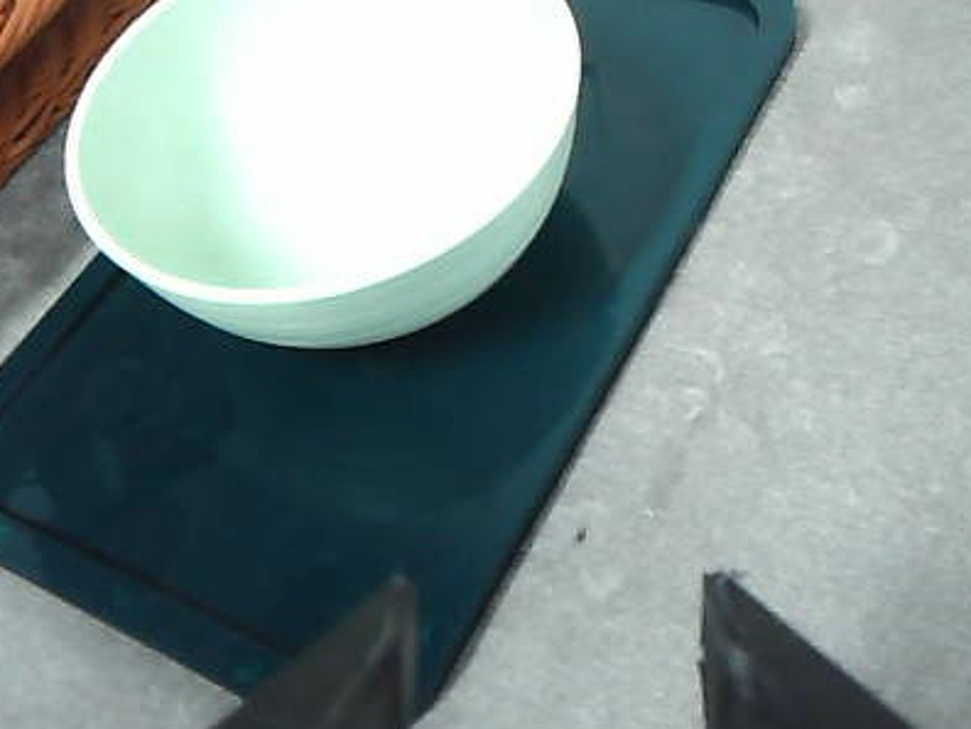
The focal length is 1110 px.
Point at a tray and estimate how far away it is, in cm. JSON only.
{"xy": [214, 487], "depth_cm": 29.3}
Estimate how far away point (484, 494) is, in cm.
28.0
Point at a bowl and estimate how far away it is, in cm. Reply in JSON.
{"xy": [317, 148], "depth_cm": 33.5}
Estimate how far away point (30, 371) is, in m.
0.322
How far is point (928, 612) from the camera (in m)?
0.253
